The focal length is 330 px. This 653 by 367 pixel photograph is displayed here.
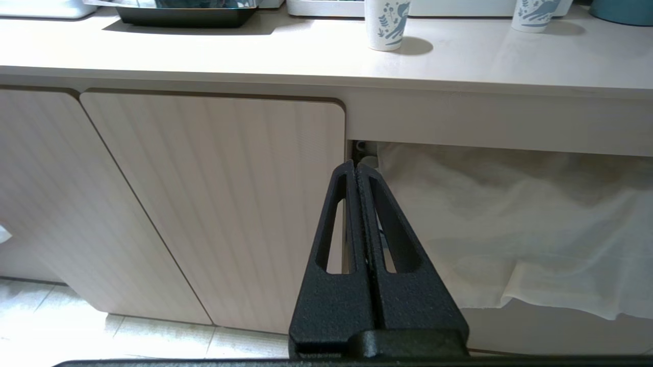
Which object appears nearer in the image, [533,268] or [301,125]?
[301,125]

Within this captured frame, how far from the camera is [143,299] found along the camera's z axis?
39.21 inches

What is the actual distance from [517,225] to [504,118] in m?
0.37

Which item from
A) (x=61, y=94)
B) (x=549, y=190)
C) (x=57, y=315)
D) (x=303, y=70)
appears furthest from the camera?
(x=57, y=315)

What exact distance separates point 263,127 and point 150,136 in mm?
196

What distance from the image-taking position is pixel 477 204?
28.59 inches

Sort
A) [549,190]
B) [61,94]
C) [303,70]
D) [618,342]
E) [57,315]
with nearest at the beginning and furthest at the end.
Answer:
[303,70] < [61,94] < [549,190] < [618,342] < [57,315]

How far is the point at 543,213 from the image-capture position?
2.292 ft

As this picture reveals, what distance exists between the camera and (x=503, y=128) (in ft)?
1.52

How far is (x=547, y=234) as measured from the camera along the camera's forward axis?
2.358 feet

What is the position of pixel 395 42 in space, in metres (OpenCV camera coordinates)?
(0.099, -0.211, 0.482)

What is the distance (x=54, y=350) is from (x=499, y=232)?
137.7cm

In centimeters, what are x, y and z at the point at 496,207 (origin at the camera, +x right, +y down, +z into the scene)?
(36.6, 4.4, 71.8)

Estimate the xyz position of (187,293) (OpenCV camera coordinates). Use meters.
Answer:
(-0.389, 0.298, 0.927)

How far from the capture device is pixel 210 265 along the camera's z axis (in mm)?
802

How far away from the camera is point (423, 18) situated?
0.59 meters

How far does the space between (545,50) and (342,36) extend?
0.991ft

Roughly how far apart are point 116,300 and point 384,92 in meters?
1.06

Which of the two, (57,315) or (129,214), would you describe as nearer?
(129,214)

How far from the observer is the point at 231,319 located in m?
1.01

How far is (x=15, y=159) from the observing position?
62.7cm

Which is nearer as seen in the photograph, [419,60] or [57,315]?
[419,60]

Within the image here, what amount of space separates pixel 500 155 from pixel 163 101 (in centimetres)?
67.7
